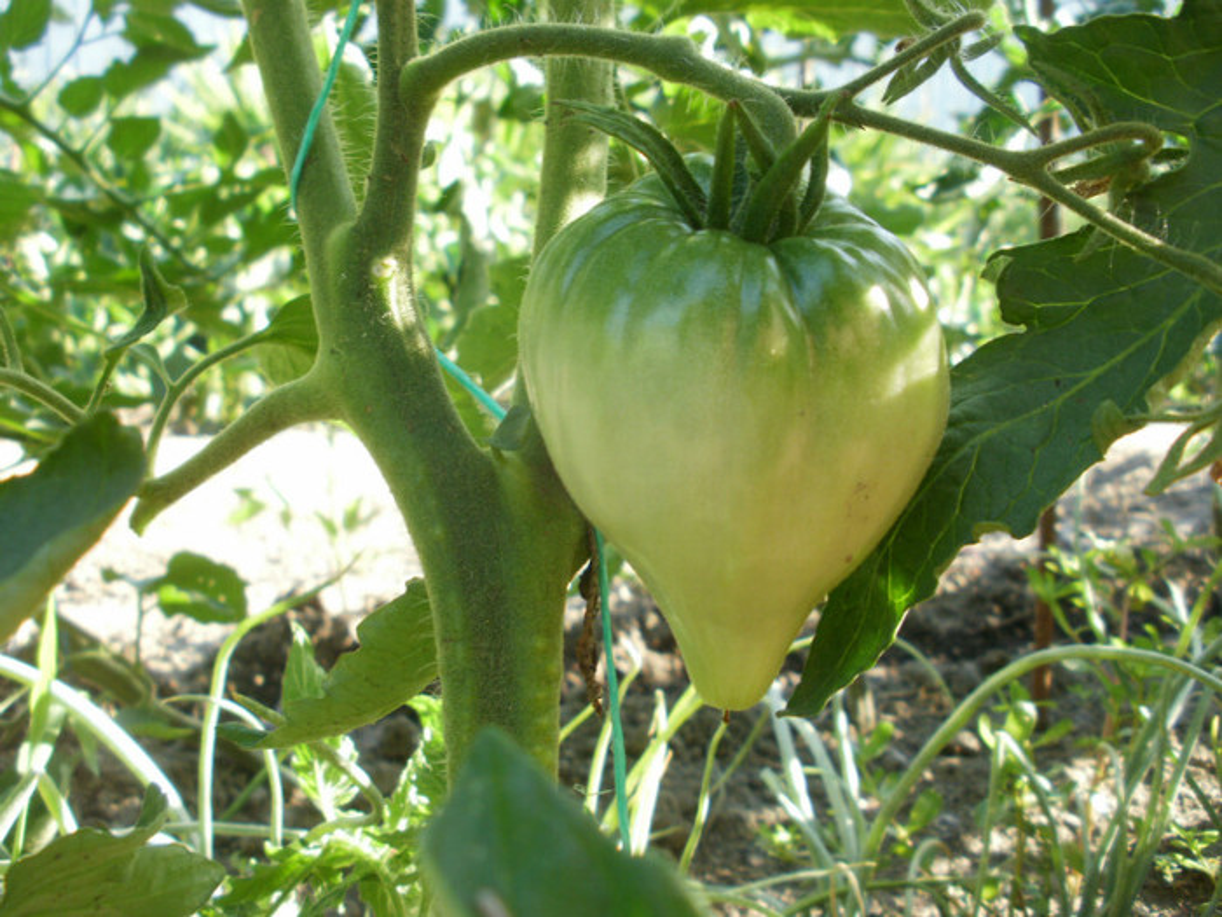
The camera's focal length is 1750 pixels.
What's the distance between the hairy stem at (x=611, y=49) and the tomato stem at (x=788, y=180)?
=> ~4.8 cm
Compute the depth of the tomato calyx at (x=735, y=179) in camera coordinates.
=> ~36.0 cm
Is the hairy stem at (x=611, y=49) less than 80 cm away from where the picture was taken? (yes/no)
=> Yes
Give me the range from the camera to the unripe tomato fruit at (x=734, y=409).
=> ~32.2 cm
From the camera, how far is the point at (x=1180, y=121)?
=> ~37.4 cm
